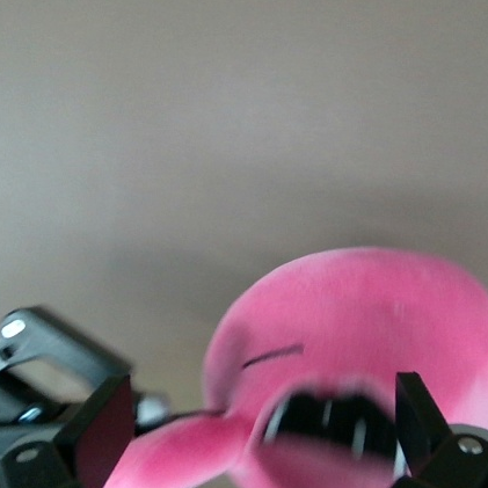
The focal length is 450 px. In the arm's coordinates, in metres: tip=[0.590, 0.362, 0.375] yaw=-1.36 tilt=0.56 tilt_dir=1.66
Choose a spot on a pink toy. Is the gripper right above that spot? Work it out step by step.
Pink toy: at (307, 354)
Going straight down, the gripper lands at: (317, 347)
Gap right in the image ≈ -0.004 m
Gap up in the image ≈ -0.002 m
Image right, in the arm's axes = (cos(yaw), sin(yaw)) = (cos(-1.36), sin(-1.36)) = (0.209, -0.978)
Image up, in the arm's axes = (-sin(yaw), cos(yaw)) = (0.978, 0.209)
Move = gap right · image right + gap up · image up = -0.004 · (0.209, -0.978) + (-0.002) · (0.978, 0.209) = (-0.003, 0.003) m
New position = tip + move = (0.590, 0.362) + (-0.003, 0.003) = (0.587, 0.365) m
Length of the move = √((-0.003)² + 0.003²) = 0.004 m
Lined up (within 0.02 m)? 0.004 < 0.02, so yes
